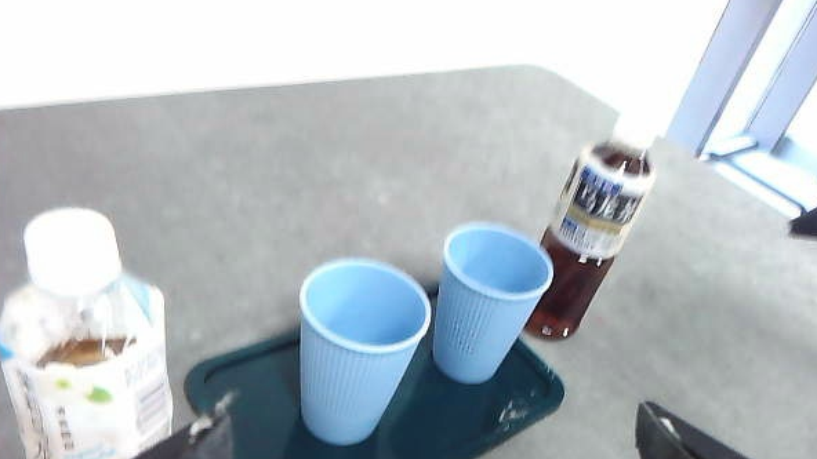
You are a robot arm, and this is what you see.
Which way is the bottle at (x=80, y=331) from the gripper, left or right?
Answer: left
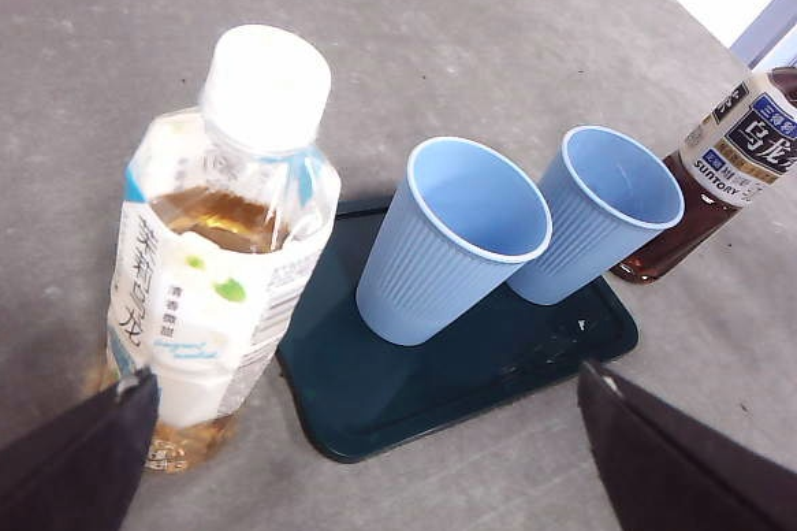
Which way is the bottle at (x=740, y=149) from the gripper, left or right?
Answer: right
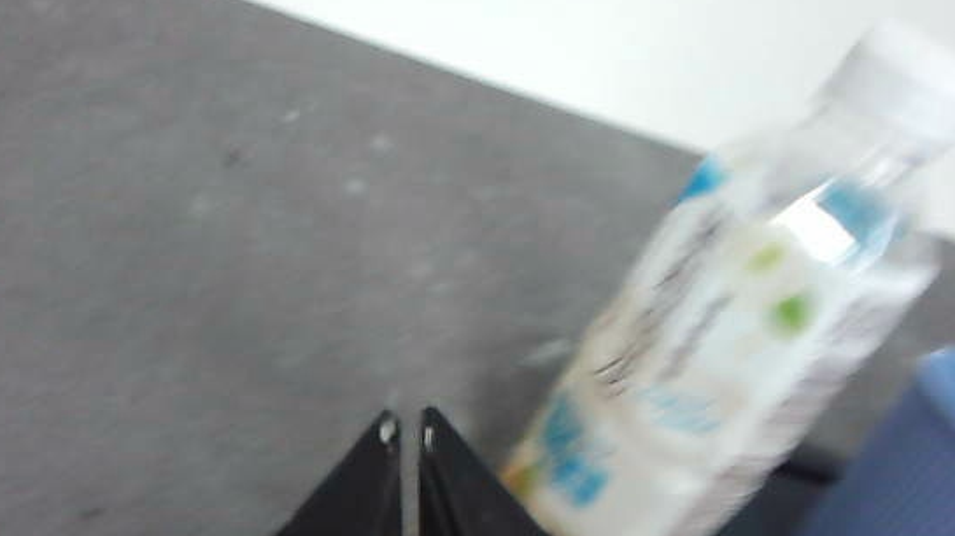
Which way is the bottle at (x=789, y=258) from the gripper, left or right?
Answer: right
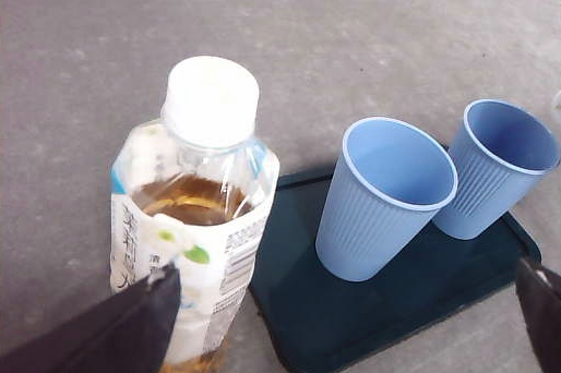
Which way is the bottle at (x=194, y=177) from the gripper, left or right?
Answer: left
